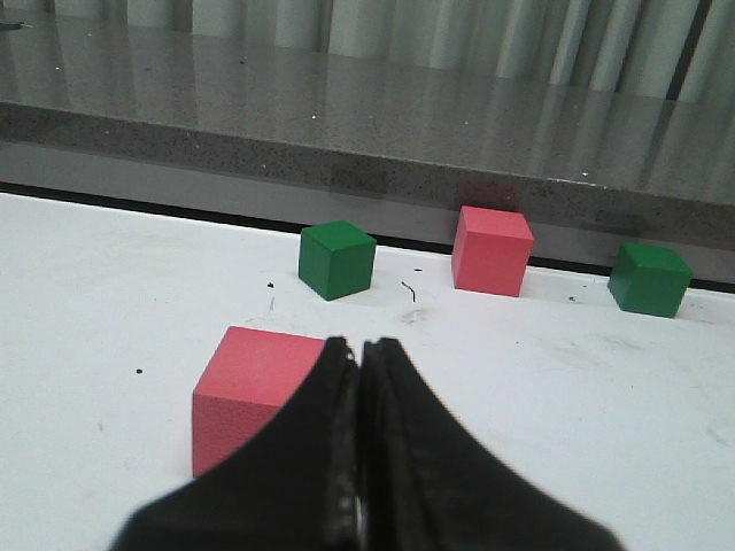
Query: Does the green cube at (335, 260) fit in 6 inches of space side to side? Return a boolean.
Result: True
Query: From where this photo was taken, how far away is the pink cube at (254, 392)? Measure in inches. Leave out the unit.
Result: 11.1
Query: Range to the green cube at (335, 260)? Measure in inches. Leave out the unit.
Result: 18.2
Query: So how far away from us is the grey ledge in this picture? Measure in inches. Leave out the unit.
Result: 23.1
